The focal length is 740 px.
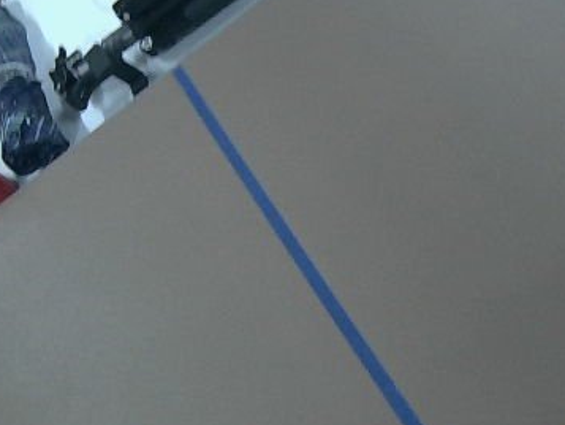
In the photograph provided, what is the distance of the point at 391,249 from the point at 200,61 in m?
0.234

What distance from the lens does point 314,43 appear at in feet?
1.875

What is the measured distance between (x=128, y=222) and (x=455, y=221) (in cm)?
25.1

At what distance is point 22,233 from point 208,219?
0.165 meters

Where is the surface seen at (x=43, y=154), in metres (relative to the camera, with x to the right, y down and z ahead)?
(-0.214, -0.052, 0.679)

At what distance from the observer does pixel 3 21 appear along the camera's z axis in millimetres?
729

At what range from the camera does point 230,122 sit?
57.6 cm

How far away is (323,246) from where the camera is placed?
0.512m

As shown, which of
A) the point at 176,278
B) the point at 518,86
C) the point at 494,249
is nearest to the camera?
the point at 494,249

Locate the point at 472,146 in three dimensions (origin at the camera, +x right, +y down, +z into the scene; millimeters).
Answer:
(130, -45, 496)

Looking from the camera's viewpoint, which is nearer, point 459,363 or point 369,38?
point 459,363

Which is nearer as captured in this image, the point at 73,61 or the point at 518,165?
the point at 518,165

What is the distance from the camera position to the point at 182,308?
536mm

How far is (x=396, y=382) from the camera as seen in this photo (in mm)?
462

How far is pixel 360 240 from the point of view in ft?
1.653

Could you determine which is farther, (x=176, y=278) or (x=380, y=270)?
(x=176, y=278)

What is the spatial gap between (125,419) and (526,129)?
0.340 meters

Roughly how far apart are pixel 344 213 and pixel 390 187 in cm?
3.7

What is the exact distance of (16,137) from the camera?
667 mm

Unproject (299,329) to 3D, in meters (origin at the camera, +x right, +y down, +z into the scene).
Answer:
(0.012, 0.078, 0.498)

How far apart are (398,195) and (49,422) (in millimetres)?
298

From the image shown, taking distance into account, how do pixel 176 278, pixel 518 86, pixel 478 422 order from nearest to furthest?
pixel 478 422 → pixel 518 86 → pixel 176 278

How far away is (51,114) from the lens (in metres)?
0.688
